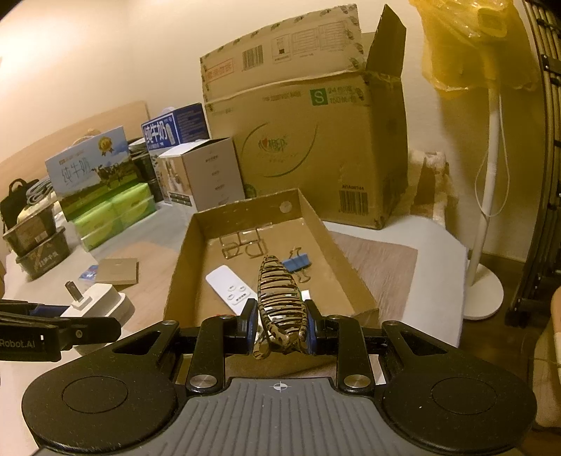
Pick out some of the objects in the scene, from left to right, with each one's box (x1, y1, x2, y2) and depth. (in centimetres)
blue milk carton box: [45, 126, 138, 220], 59.2 cm
green tissue pack: [73, 183, 156, 251], 63.1 cm
small brown box: [95, 258, 138, 285], 43.4 cm
blue milk carton box: [142, 103, 210, 151], 58.2 cm
white cardboard box: [157, 138, 245, 211], 51.3 cm
open cardboard tray: [164, 189, 378, 377], 52.6 cm
large cardboard box: [201, 5, 407, 229], 39.0 cm
white remote control: [205, 265, 257, 316], 34.5 cm
blue binder clip: [282, 247, 311, 283], 38.5 cm

